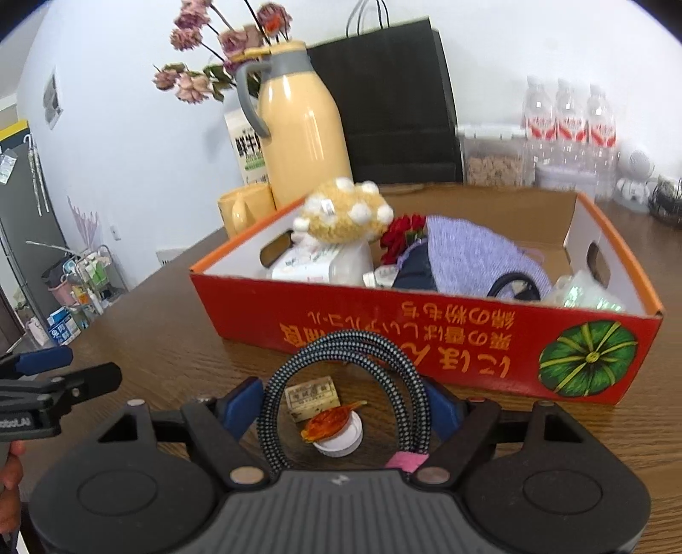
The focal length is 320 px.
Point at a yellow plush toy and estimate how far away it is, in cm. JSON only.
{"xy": [339, 212], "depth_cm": 24.7}
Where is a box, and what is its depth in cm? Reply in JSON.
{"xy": [484, 343], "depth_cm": 15.5}
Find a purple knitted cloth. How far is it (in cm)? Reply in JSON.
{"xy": [469, 256], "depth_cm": 23.6}
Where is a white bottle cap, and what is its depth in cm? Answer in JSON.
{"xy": [344, 443], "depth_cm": 16.0}
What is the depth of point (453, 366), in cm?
17.5
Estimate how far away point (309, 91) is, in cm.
40.0
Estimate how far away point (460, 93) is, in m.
0.477
